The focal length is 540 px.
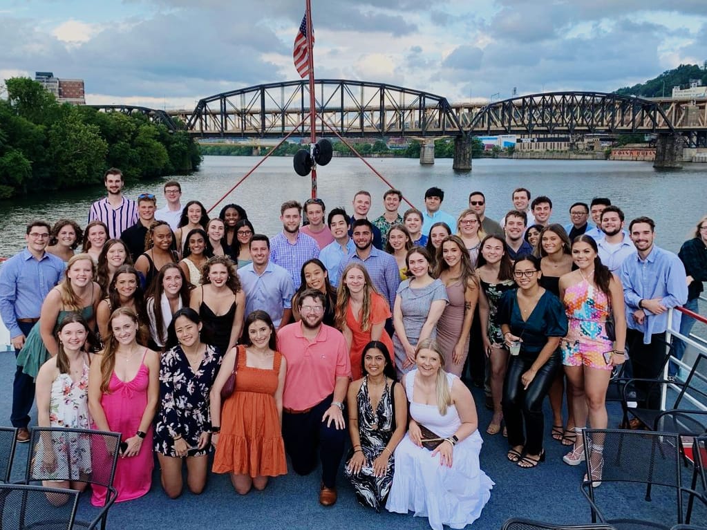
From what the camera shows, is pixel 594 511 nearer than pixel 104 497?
Yes

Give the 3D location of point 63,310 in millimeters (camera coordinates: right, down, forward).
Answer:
(-1907, 300, 3601)

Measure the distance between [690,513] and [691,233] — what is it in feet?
9.49

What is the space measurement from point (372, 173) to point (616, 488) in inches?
2017

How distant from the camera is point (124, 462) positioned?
3.24m

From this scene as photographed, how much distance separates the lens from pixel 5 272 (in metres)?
3.96

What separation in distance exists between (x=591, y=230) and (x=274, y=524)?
13.1 feet

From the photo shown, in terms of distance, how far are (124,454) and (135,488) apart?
0.27m

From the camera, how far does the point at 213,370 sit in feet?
10.8

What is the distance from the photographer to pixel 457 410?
3.14 m

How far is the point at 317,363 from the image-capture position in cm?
337

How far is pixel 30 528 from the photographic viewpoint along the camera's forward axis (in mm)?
2333

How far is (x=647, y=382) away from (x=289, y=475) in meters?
2.68

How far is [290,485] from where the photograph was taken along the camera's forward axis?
344 cm

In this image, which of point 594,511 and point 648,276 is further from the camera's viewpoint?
point 648,276

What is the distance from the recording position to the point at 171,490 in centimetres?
328

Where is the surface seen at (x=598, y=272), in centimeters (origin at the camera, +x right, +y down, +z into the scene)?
(155, 5, 342)

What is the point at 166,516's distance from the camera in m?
3.14

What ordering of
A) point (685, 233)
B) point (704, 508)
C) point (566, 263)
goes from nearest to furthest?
point (704, 508) → point (566, 263) → point (685, 233)

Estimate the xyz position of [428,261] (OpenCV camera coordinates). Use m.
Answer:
(0.52, -0.02, 3.77)

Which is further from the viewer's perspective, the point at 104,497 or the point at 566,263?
the point at 566,263

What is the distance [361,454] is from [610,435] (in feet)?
4.53

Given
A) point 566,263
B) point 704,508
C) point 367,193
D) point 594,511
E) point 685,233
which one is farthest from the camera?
point 685,233
